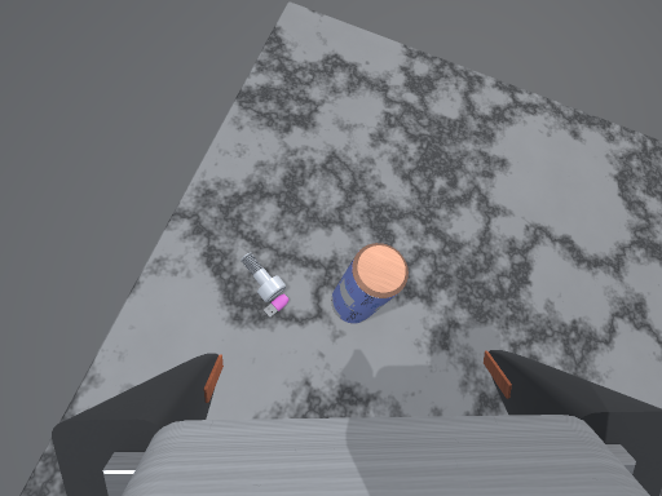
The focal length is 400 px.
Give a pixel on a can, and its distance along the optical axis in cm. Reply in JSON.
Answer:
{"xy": [369, 282], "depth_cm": 36.0}

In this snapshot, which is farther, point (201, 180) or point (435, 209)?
point (435, 209)

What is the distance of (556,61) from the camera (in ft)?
6.32

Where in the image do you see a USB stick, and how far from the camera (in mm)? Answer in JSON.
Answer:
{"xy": [276, 305], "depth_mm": 466}

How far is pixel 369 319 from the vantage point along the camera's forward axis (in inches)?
19.13

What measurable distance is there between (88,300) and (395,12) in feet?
5.76

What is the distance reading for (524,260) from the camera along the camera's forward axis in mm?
548

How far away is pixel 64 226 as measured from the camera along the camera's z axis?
1292 mm

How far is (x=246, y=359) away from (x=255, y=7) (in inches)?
69.81

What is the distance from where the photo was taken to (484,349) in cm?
49.4

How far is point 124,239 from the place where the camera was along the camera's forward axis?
1.31m

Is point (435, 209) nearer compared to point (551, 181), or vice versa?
point (435, 209)

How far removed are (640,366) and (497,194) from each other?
0.938 ft

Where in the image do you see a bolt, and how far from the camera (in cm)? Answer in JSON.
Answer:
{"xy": [261, 278], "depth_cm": 46.1}

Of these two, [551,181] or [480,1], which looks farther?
[480,1]

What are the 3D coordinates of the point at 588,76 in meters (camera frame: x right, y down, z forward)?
(1.230, -0.817, 1.921)

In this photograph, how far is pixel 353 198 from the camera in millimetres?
542

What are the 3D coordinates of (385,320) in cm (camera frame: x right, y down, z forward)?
(6.7, 8.9, 48.8)

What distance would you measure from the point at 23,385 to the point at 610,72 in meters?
2.67

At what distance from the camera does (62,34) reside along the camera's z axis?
155.3 cm
